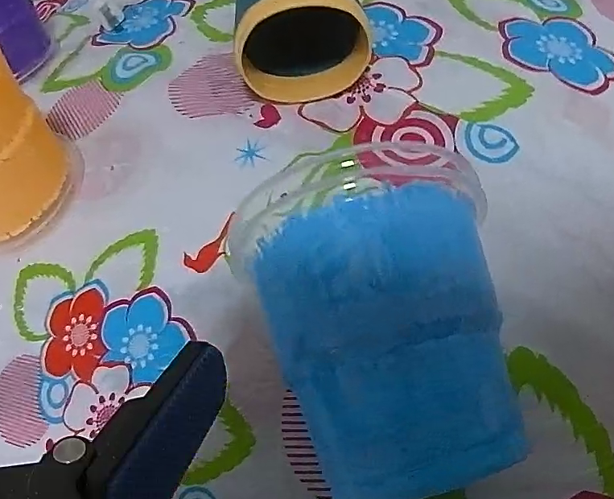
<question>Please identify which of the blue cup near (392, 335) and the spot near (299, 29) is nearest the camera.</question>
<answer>The blue cup.</answer>
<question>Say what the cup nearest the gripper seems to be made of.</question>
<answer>It seems to be made of clear plastic with blue paint on it.</answer>
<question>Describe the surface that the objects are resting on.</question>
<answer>The objects are on a white tablecloth printed with colorful flowers and green leaves.</answer>
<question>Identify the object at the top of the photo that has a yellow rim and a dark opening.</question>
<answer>It looks like a cup or similar round container lying on its side.</answer>
